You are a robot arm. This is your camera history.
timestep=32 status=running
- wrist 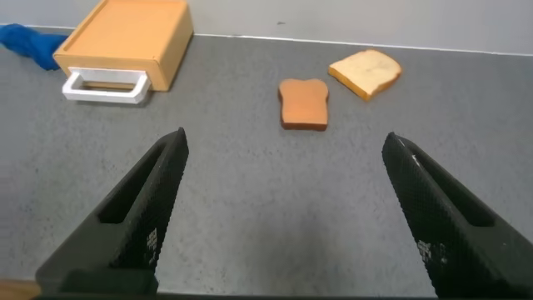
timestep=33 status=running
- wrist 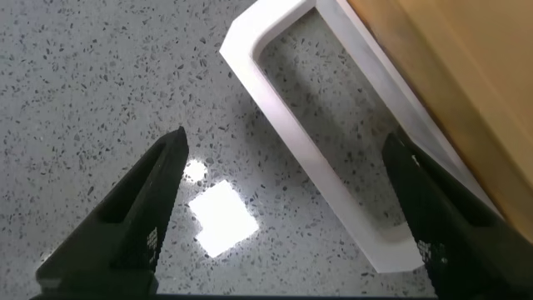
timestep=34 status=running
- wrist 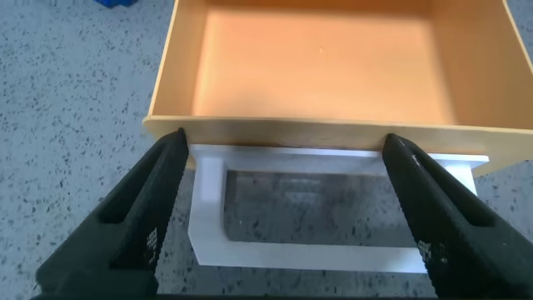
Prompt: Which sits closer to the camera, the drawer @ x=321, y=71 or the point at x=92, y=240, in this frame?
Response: the point at x=92, y=240

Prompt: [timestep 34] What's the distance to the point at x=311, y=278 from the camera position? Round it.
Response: 6 in

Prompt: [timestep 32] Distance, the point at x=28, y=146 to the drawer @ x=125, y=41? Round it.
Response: 10 in

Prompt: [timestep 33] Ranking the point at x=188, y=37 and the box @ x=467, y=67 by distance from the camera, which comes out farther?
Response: the point at x=188, y=37

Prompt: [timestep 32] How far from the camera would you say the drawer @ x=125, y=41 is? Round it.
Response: 20 in

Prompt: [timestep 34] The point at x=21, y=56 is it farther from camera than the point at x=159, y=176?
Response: yes

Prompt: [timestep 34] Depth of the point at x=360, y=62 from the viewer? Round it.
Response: 8 in

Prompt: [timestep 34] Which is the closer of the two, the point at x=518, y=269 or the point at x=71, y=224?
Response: the point at x=518, y=269

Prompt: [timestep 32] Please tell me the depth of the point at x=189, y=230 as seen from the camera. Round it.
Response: 15 in

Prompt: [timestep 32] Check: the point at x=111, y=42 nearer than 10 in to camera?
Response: no

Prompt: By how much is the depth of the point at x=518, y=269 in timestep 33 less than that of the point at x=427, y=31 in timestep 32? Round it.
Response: 22 in

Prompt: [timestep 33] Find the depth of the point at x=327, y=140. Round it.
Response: 7 in

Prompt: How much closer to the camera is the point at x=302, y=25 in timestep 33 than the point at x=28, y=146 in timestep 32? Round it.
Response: 12 in

